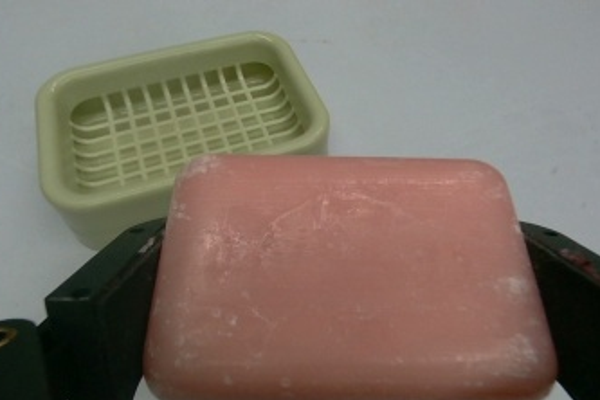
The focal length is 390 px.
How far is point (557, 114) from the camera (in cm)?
22.3
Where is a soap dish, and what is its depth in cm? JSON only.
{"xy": [146, 110], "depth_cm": 19.8}
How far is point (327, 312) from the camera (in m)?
0.062
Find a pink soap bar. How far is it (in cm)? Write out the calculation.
Pixel: (346, 292)
Opposite edges: (158, 279), (534, 282)
Size in pixels = √((534 - 158)² + (282 - 279)²) = 376 px
Real size ≈ 6.5 cm
Distance from the camera = focal length · real size / size in pixels = 390 · 6.5 / 376 = 6.7 cm
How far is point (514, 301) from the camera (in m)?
0.065
